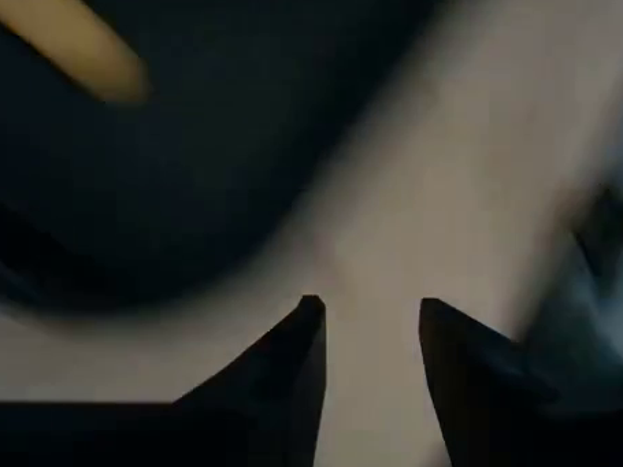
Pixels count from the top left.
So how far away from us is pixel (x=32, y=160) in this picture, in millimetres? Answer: 135
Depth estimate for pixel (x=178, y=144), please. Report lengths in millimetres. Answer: 157
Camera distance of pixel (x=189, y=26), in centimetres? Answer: 15.5
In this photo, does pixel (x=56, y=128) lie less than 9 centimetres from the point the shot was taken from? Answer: Nope
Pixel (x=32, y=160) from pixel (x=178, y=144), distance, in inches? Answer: 1.7
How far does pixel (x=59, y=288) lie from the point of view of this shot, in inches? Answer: 5.3
